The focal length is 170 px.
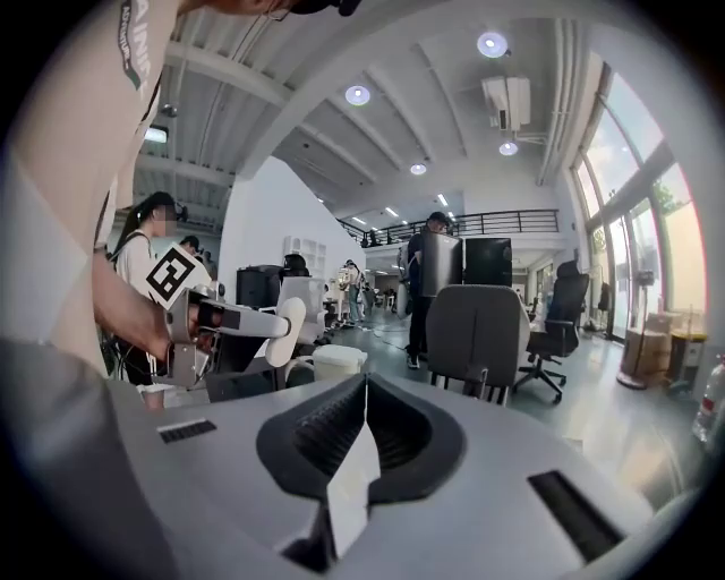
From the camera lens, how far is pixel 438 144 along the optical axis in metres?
4.627

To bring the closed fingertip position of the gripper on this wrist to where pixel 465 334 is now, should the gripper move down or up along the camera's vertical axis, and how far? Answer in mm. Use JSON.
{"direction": "down", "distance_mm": 128}

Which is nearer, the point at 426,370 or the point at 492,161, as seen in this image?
the point at 426,370

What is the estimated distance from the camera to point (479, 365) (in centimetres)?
58.8

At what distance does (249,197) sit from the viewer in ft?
6.728

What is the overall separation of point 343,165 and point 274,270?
6320mm

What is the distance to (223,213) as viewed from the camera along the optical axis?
325.5 cm

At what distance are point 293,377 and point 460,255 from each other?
1.682 meters

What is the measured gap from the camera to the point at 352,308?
3.823m

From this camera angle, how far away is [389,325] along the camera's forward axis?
3.802 m

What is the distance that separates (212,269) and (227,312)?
18.318 feet

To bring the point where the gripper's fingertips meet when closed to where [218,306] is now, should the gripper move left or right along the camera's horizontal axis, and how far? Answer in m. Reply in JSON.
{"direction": "left", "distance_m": 0.156}

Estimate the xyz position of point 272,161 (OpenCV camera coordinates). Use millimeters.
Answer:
(-1958, -2696, 2828)

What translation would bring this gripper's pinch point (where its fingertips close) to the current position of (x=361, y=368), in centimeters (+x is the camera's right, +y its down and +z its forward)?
(-3.1, 73.6, 151.0)

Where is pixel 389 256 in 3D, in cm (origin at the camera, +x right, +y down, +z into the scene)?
(93.0, -132.4, 670.1)

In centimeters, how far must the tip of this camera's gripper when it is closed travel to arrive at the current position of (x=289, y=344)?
13.0

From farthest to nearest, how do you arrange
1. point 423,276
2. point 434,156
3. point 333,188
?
point 333,188, point 434,156, point 423,276

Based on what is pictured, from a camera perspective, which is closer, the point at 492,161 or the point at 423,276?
the point at 423,276

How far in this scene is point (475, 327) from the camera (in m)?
0.591

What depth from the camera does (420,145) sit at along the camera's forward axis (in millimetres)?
4758

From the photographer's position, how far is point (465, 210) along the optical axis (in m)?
5.274

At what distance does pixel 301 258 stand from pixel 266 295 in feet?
2.399

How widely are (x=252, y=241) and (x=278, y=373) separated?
2.951 metres

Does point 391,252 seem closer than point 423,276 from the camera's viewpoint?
No

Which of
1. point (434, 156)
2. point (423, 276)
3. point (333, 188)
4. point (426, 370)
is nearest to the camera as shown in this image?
point (423, 276)

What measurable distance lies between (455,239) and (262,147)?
2.234 meters

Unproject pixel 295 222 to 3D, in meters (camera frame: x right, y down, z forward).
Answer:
(-1.599, -1.522, 3.563)
